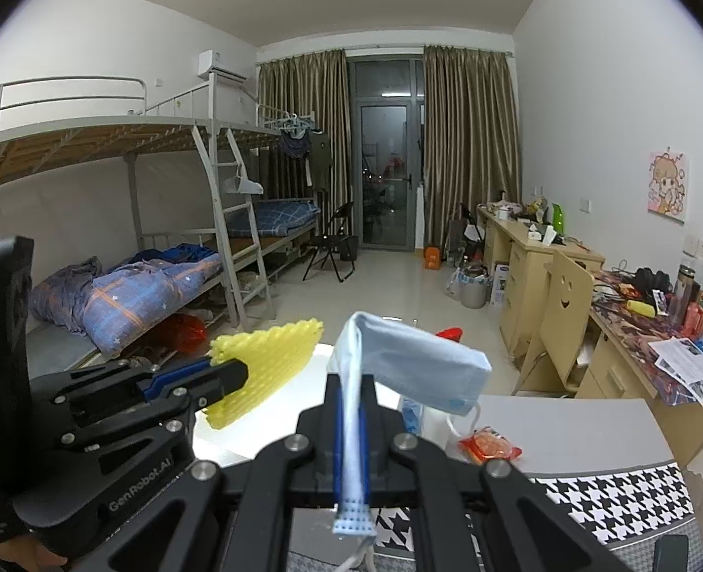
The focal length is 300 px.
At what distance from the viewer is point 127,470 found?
0.220ft

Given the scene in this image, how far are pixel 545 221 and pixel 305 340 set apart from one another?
2757mm

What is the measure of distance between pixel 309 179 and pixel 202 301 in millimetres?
1808

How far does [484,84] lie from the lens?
9.132ft

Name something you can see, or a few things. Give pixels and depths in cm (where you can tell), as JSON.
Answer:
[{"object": "bunk bed", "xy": [218, 207], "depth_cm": 165.7}, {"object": "houndstooth cloth", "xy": [615, 502]}, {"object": "folded light-blue face mask", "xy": [418, 369], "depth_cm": 14.2}, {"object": "red snack packet", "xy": [489, 448], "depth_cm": 32.5}]

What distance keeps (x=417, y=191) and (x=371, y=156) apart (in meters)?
0.736

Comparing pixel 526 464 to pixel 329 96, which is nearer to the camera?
pixel 526 464

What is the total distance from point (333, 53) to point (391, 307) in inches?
128.04

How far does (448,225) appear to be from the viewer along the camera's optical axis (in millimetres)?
3383

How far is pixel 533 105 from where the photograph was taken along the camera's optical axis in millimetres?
2338

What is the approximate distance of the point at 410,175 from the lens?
11.821 feet

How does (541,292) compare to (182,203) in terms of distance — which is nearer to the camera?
(541,292)

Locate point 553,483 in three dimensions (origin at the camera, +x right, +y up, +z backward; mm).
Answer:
(270, -254, -268)

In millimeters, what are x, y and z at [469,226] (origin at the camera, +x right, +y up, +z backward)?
(1203, 618, -2908)

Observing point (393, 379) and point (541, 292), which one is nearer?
point (393, 379)

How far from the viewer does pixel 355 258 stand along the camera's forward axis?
3482 millimetres

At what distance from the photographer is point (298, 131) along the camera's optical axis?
267.0 cm

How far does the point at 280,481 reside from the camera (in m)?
0.060
